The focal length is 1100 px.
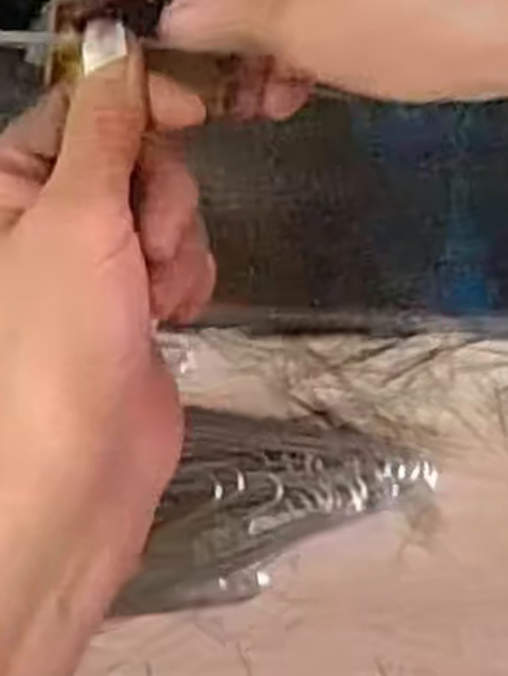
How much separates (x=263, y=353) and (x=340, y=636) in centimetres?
11.2

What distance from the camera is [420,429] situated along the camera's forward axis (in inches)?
17.48

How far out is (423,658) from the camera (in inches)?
16.67

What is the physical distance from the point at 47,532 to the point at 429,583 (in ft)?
0.660

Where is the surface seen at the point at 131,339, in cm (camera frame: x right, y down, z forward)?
(-3.1, 0.0, 27.5)

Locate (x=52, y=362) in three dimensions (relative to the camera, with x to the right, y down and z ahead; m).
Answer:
(-0.049, 0.006, 0.262)

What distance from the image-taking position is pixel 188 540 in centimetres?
41.9

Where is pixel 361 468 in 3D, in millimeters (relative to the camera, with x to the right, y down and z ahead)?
(40, 50, 427)

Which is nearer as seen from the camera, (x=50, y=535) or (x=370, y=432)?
(x=50, y=535)

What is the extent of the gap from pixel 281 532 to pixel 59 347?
18.3cm

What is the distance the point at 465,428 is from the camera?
17.55 inches

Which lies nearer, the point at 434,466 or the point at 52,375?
the point at 52,375

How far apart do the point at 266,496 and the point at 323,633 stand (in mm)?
57

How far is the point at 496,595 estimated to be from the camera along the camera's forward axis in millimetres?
430

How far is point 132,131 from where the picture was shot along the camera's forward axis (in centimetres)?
28.5

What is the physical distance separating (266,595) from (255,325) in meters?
0.106

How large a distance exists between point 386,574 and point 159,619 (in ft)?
0.288

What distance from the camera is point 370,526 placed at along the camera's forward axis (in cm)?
42.6

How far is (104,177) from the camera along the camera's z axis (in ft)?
0.896

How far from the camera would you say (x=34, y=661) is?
0.917ft
